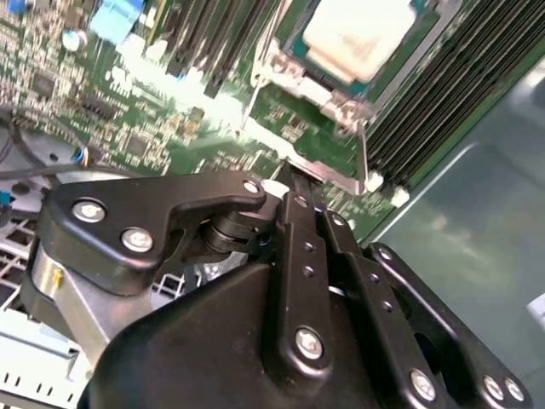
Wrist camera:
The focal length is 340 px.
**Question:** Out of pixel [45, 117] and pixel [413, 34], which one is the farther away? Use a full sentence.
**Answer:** Of pixel [45, 117] and pixel [413, 34], the more remote from the camera is pixel [45, 117].

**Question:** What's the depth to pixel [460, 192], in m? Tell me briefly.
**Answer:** Looking through the camera, pixel [460, 192] is about 0.183m away.

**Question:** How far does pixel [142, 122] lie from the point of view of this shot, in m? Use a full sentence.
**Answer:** From where the picture was taken, pixel [142, 122] is about 0.198m away.

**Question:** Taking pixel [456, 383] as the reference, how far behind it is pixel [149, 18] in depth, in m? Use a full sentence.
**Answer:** The depth of pixel [149, 18] minus the depth of pixel [456, 383] comes out to 0.086m.

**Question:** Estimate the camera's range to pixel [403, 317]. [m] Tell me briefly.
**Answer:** Pixel [403, 317] has a depth from the camera of 0.084m.

